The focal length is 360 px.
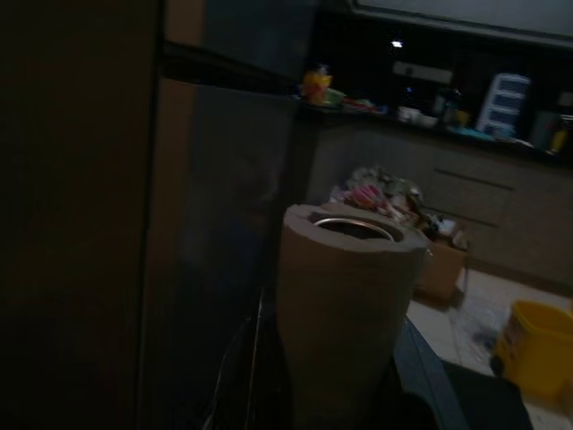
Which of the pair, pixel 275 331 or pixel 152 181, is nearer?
pixel 275 331

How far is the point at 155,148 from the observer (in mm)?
447

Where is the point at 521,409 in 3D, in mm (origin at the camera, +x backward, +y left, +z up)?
(-1091, -709, -591)

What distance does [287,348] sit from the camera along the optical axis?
0.070 metres

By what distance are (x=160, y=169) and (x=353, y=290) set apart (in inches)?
17.20

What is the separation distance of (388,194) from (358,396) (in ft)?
5.965

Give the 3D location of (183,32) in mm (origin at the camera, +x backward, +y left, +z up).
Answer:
(-409, 115, 204)

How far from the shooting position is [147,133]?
1.444 ft

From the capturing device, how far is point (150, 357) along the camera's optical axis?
0.557 m

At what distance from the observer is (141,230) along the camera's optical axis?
18.89 inches

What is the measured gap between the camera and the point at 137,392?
56.5 cm

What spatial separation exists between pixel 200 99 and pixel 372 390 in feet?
1.413

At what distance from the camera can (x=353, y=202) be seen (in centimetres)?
136.8

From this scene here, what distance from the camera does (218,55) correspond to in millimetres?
469

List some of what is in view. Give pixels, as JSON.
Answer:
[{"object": "yellow bucket", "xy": [536, 345]}]

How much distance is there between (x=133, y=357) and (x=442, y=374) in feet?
1.858
